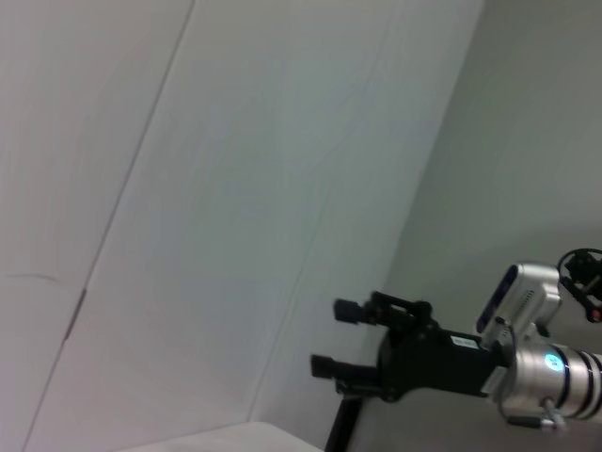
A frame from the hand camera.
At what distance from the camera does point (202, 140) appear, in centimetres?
Estimated at 57.7 cm.
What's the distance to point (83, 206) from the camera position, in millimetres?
479 mm or so.
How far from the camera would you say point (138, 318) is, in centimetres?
Point (138, 318) sits about 56.7 cm away.
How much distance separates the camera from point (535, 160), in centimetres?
Approximately 100.2 cm.
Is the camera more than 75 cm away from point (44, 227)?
no
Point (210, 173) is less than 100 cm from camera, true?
yes
